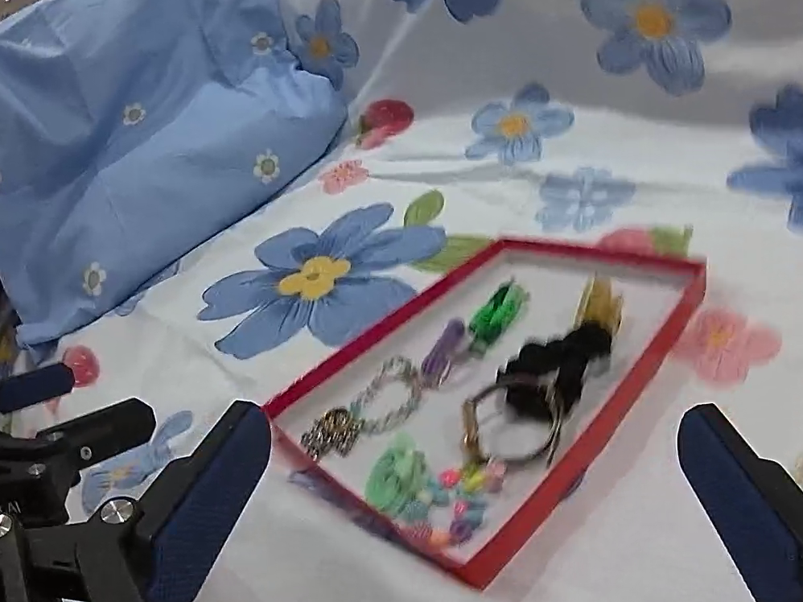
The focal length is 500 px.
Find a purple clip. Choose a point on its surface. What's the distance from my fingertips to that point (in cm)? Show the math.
Where the fingertips would meet: at (474, 398), depth ≈ 12.9 cm
Purple clip: at (435, 365), depth ≈ 35.6 cm
Ahead = object depth - fingertip depth = 35.6 - 12.9 = 22.7 cm
Right of the fingertips ≈ -2.7 cm
Down from the fingertips ≈ 3.9 cm
Distance = sqrt(ahead^2 + right^2 + down^2) = sqrt(22.7^2 + (-2.7)^2 + 3.9^2) = 23.2 cm
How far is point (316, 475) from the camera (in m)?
0.275
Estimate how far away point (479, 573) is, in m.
0.191
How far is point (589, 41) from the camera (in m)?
0.566
